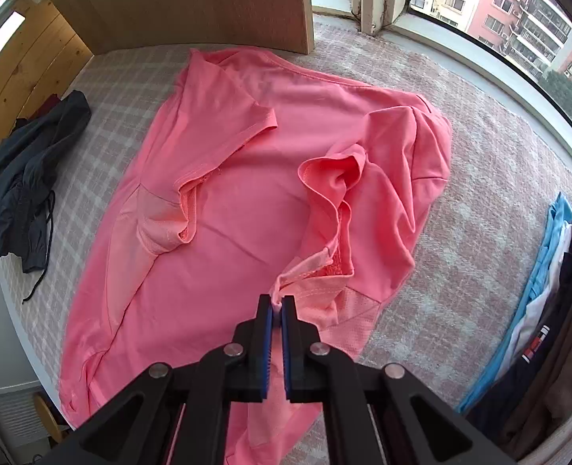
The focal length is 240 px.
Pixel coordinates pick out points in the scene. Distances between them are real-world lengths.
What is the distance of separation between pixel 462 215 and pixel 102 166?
1.218 feet

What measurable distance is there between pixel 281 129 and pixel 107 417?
0.210 metres

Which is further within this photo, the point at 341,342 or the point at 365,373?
the point at 341,342

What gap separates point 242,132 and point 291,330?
0.165 m

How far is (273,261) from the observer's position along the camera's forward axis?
17.0 cm

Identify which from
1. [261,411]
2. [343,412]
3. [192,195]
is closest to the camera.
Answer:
[343,412]

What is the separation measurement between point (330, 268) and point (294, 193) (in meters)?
0.062

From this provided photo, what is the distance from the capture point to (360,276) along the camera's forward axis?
0.153 m

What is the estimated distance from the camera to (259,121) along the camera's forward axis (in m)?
0.192

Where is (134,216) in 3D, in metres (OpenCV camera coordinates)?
(-0.135, -0.015, 0.188)

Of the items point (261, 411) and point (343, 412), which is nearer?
point (343, 412)

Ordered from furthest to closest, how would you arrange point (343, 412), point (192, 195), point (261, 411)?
1. point (192, 195)
2. point (261, 411)
3. point (343, 412)

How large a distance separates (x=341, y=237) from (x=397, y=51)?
226 millimetres

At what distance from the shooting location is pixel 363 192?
16.3cm

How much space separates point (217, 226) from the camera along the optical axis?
0.184 meters

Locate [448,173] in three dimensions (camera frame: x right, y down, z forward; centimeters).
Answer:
(13.1, -4.8, 16.0)

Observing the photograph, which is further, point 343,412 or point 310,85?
point 310,85

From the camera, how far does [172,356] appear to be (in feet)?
0.539

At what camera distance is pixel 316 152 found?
177 mm

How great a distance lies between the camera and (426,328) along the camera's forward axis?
0.150 metres

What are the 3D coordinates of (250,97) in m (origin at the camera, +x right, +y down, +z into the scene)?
(-0.031, -0.124, 0.199)

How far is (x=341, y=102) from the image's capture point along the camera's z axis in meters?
0.187

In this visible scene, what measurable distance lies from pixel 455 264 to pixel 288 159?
153mm
